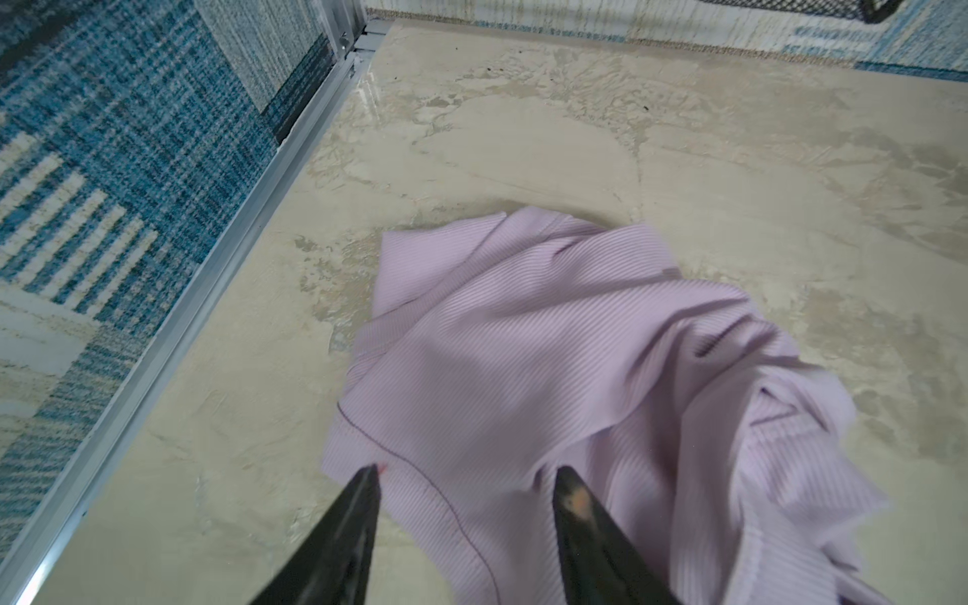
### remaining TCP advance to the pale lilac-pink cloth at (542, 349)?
For the fingertips to be even with the pale lilac-pink cloth at (542, 349), the arm must advance 2.0 in.

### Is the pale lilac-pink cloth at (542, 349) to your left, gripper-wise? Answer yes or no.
no

